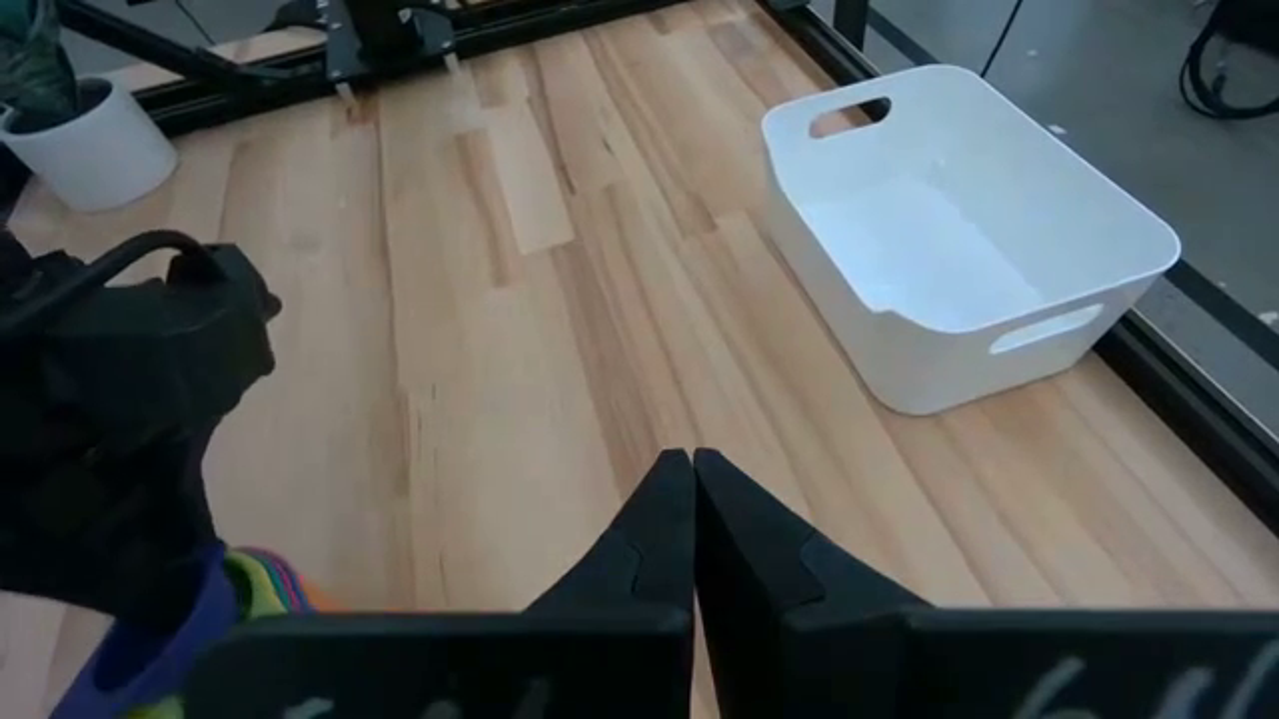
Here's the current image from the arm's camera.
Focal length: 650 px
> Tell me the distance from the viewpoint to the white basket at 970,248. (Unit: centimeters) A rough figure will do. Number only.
41
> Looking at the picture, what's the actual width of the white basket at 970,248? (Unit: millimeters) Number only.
213
